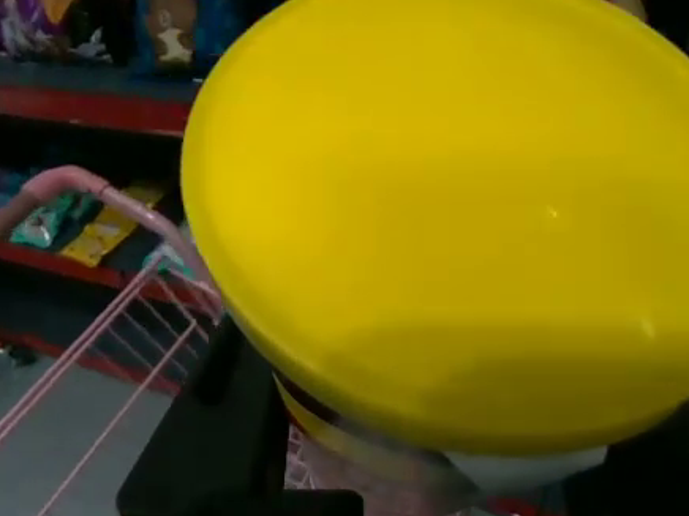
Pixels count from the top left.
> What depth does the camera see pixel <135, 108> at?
69.7 centimeters
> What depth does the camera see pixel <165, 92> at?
69.3 centimeters
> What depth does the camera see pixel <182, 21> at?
65.4 centimeters
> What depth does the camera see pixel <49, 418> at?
150.3 centimeters
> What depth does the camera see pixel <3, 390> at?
160.5 centimeters
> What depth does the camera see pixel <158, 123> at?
69.7 centimeters
